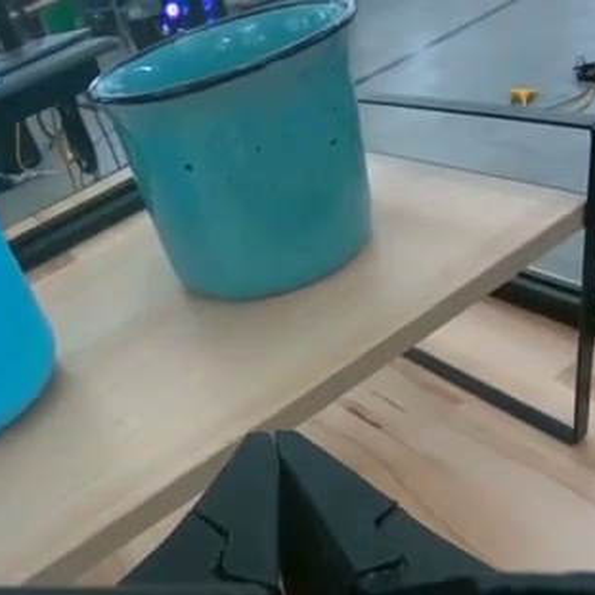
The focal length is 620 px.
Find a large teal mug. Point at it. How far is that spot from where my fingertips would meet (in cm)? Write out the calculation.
Where the fingertips would meet: pixel (267, 454), depth ≈ 10.9 cm
Large teal mug: pixel (232, 106), depth ≈ 21.5 cm
Ahead = object depth − fingertip depth = 21.5 − 10.9 = 10.6 cm
Right of the fingertips ≈ -0.2 cm
Down from the fingertips ≈ -10.2 cm
Total distance = √(ahead² + right² + down²) = √(10.6² + (-0.2)² + (-10.2)²) = 14.7 cm
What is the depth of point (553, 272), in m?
0.424
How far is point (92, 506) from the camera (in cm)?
20.4
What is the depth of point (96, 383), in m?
0.260
